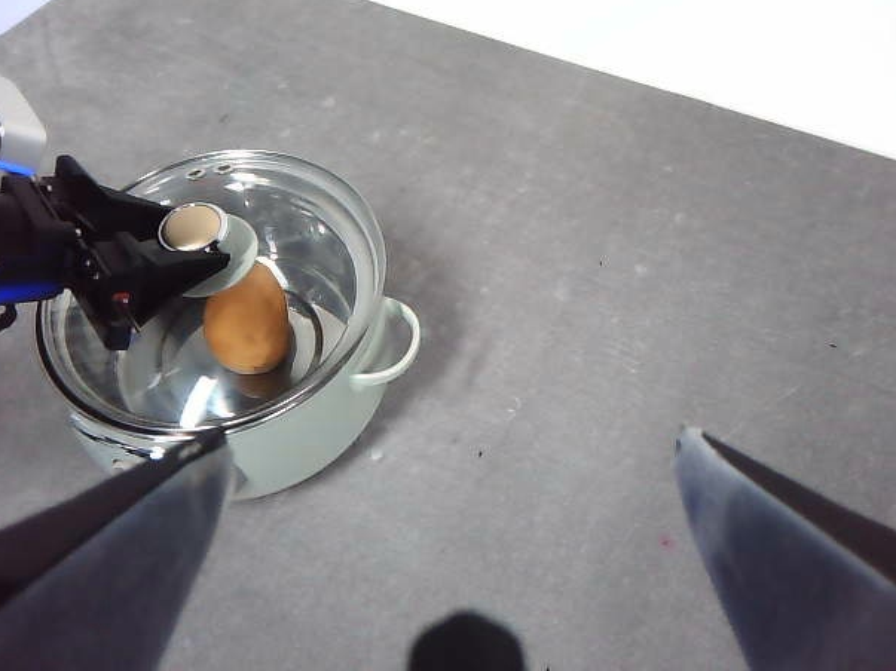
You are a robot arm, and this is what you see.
Prompt: Is more or less of the orange-brown potato found on the photo's right half than on its left half?
Response: less

Prompt: Reading across the image the way English is read, which one comes earlier, the handle or the orange-brown potato?
Response: the orange-brown potato

Prompt: Should someone push the handle leftward, as the camera sees it, to bring it within the gripper's reach?
Response: no

